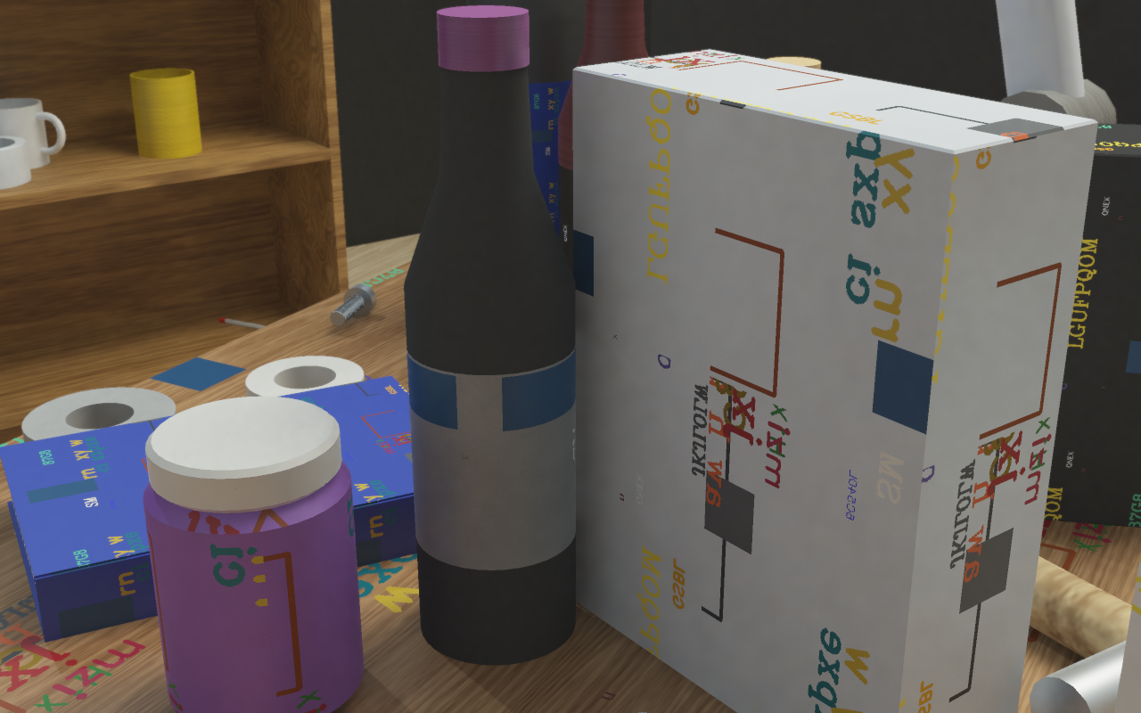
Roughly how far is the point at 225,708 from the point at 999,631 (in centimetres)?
25.2

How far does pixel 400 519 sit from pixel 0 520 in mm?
186

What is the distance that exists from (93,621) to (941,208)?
35.5 centimetres

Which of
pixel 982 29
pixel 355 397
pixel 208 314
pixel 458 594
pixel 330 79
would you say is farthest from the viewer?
pixel 208 314

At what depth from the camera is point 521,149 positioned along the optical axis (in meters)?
0.46

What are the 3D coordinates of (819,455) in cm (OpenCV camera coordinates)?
(7.5, 3.0, 41.8)

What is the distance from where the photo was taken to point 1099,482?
1.969ft

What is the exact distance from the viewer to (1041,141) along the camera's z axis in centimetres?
37.6

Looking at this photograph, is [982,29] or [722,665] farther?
[982,29]

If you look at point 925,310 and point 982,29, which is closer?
point 925,310

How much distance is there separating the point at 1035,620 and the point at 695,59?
0.797 ft

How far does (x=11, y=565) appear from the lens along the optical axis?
0.58m

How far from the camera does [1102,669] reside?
0.46m

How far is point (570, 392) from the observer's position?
0.49 meters

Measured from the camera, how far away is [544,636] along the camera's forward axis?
0.51m

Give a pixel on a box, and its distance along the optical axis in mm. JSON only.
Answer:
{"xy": [818, 376], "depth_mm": 411}

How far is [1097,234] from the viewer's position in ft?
1.84

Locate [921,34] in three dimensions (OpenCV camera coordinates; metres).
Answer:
(0.287, -0.264, 1.135)

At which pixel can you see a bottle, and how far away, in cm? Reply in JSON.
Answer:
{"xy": [491, 365], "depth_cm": 46.6}
